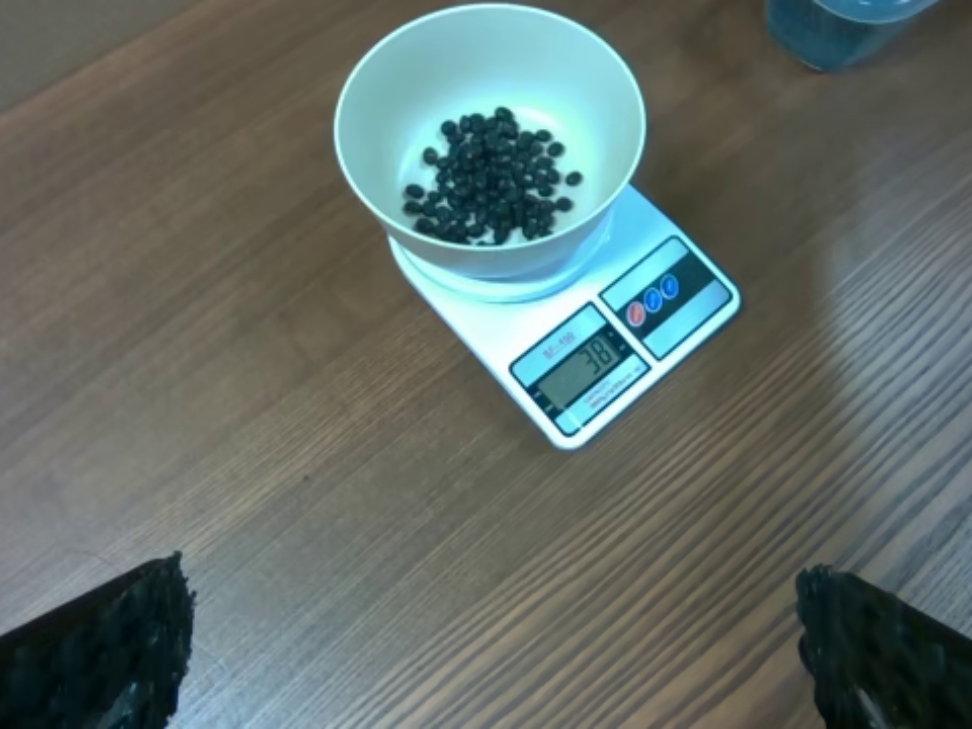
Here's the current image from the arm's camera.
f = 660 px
What's the left-right separation from the fingertips to the display? 5.2 centimetres to the right
Checking: how far is the display from my camera right now? About 39.2 centimetres
